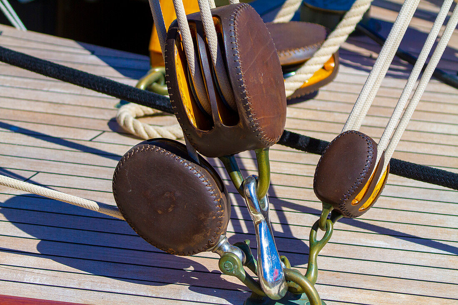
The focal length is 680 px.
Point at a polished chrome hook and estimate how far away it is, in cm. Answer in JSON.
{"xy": [265, 242], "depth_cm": 81.5}
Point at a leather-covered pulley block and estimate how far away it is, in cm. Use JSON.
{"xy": [243, 80], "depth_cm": 71.7}
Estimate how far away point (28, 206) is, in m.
1.020
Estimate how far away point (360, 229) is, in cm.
102.3
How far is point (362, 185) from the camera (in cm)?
80.8
